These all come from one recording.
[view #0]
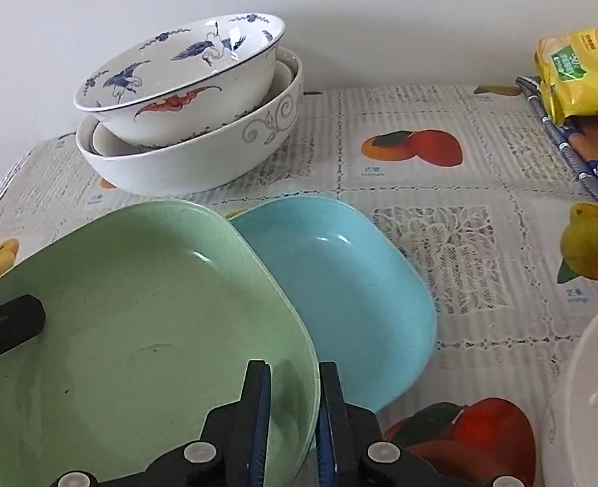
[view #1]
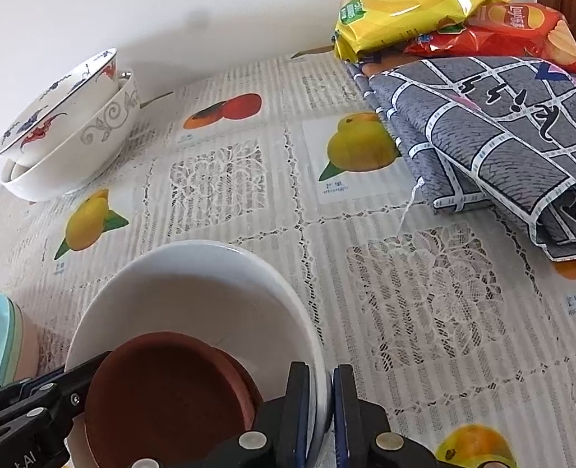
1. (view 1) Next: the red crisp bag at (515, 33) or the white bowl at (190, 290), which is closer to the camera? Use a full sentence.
Of the white bowl at (190, 290) and the red crisp bag at (515, 33), the one nearer the lens is the white bowl.
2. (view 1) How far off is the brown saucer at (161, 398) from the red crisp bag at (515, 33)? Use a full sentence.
Measured point to point, the red crisp bag at (515, 33) and the brown saucer at (161, 398) are 401mm apart.
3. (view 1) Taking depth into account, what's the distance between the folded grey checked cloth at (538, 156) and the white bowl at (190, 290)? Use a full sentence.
The direct distance between the folded grey checked cloth at (538, 156) and the white bowl at (190, 290) works out to 172mm.
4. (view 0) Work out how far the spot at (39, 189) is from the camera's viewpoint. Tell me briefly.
The camera is separated from the spot at (39, 189) by 386mm.
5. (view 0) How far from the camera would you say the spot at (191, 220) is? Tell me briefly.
The depth at the spot at (191, 220) is 161mm.
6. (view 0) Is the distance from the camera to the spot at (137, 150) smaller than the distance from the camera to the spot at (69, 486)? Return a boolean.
false
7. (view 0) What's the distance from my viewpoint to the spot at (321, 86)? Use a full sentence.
The camera's distance to the spot at (321, 86) comes out to 424mm.
